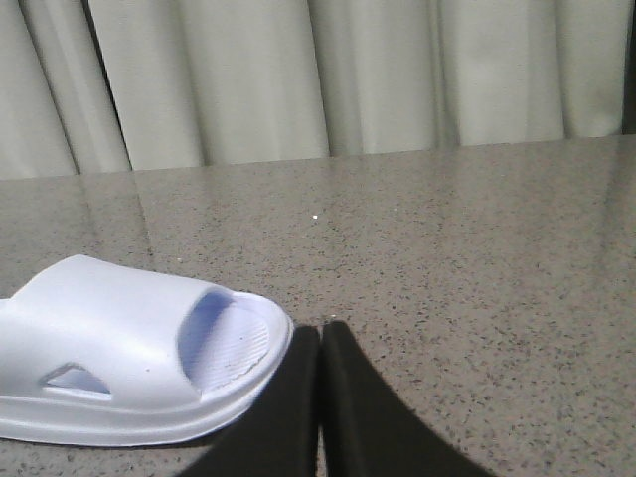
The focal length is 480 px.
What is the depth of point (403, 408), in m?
0.078
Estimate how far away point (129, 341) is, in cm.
21.4
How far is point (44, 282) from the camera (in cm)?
23.4
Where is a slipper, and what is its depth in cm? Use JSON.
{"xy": [120, 355], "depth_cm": 21.0}
